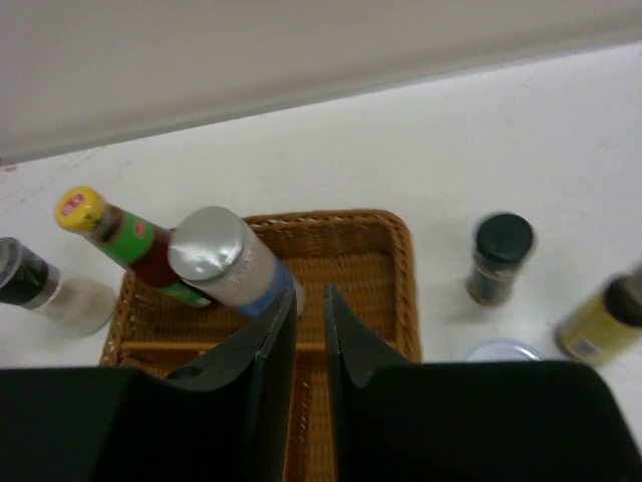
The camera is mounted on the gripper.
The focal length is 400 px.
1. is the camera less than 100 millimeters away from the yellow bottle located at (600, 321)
no
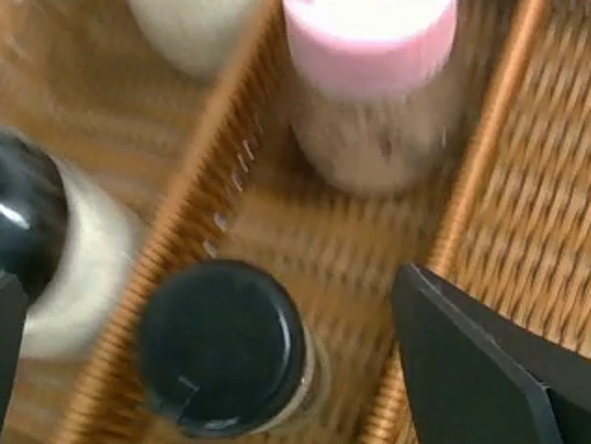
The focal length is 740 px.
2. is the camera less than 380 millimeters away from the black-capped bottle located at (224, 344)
yes
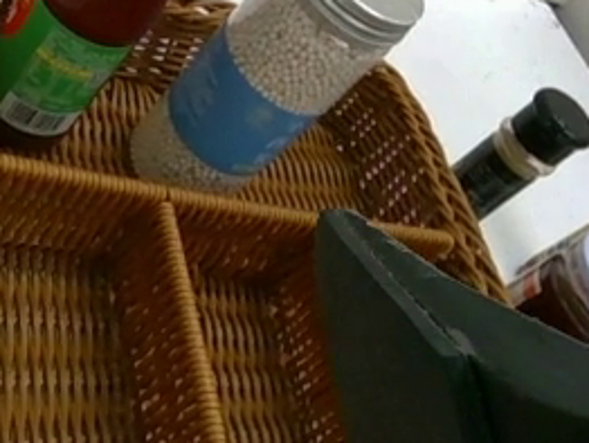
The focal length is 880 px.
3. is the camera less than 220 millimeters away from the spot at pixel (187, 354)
no
